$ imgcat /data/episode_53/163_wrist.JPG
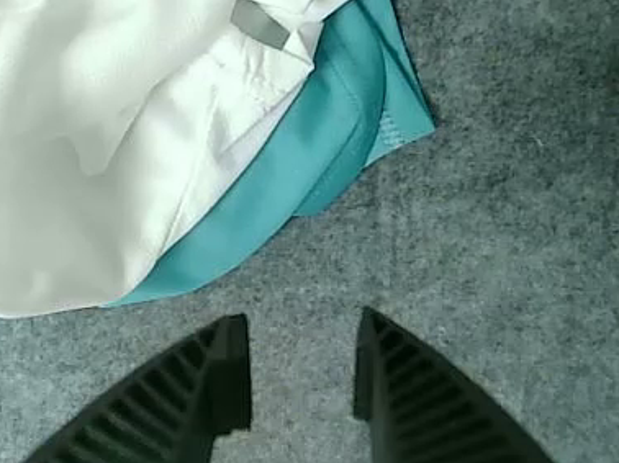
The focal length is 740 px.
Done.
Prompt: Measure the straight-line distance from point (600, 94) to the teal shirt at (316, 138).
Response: 3.8 inches

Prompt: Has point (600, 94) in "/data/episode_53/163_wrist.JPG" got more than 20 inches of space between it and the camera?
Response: no

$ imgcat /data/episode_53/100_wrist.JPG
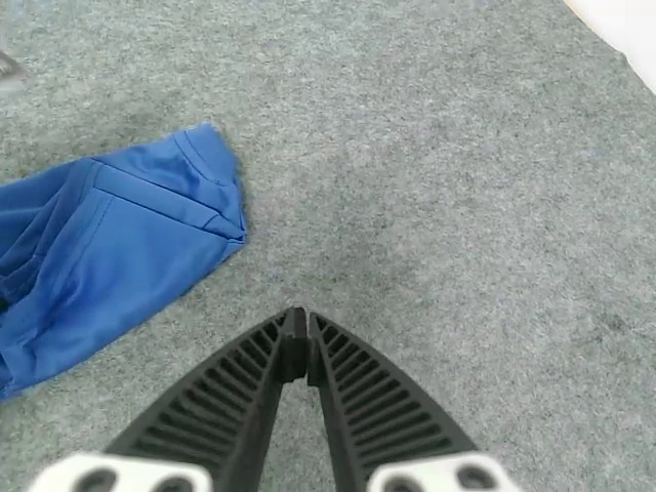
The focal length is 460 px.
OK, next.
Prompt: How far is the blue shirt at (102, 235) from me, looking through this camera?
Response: 11.1 inches

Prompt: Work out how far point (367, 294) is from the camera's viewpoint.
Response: 12.0 inches

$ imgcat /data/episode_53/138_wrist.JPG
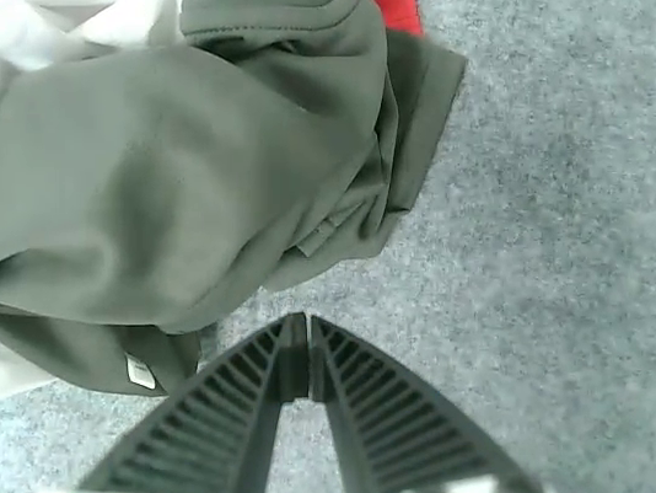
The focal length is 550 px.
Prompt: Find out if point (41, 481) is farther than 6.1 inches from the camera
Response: yes

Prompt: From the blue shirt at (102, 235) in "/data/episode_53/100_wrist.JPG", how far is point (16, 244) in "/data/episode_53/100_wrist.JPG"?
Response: 1.9 inches

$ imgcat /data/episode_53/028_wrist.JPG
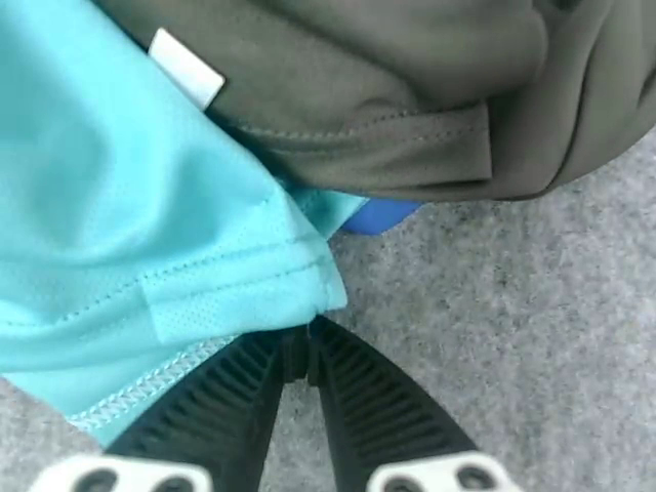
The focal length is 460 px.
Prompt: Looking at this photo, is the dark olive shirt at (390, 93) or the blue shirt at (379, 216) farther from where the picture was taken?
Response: the blue shirt

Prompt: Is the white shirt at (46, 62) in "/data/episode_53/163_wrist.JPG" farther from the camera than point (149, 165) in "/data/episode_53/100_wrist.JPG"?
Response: no

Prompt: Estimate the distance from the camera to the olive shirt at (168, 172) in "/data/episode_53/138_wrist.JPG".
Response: 6.1 inches

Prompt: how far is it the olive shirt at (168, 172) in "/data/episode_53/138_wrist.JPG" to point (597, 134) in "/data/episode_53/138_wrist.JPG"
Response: 8.5 inches

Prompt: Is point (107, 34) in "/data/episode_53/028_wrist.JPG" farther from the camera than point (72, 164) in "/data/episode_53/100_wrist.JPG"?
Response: no

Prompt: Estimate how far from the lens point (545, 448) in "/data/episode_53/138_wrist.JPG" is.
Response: 10.8 inches

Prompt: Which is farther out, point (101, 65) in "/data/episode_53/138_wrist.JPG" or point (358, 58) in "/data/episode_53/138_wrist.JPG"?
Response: point (358, 58) in "/data/episode_53/138_wrist.JPG"

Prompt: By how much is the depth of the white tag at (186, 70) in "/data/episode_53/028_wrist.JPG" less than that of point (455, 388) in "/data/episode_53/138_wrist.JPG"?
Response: 7.2 inches

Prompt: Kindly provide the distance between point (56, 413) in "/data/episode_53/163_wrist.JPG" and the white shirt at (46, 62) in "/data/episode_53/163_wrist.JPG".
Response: 6.0 inches

